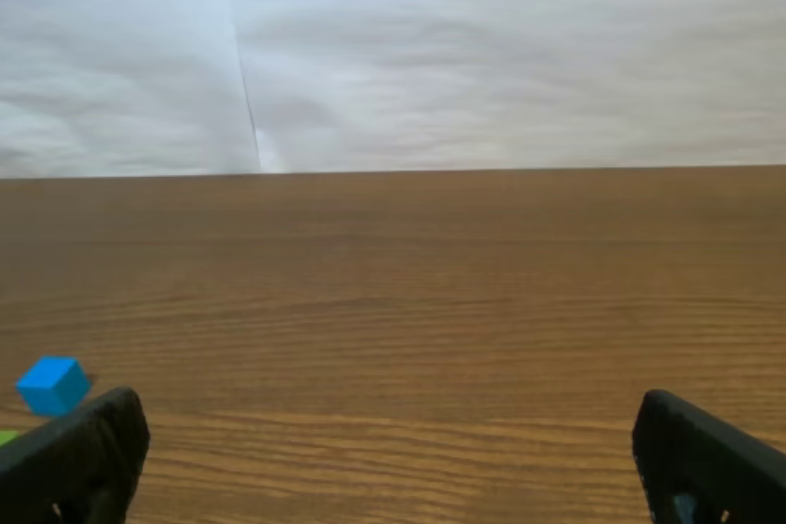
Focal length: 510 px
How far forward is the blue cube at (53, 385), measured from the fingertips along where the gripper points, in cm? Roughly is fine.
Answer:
17cm in the pointing direction.
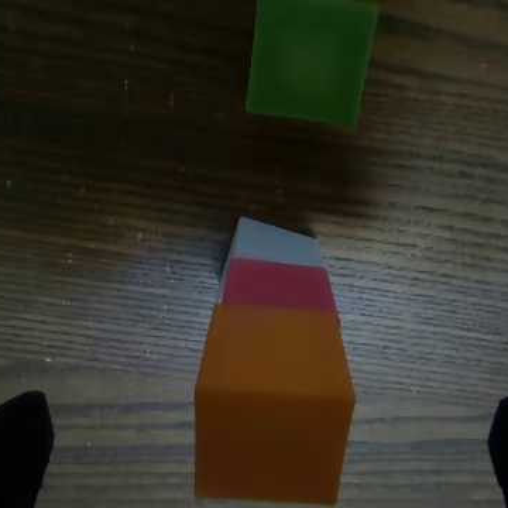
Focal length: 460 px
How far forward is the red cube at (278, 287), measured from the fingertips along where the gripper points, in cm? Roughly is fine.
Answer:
2cm in the pointing direction.
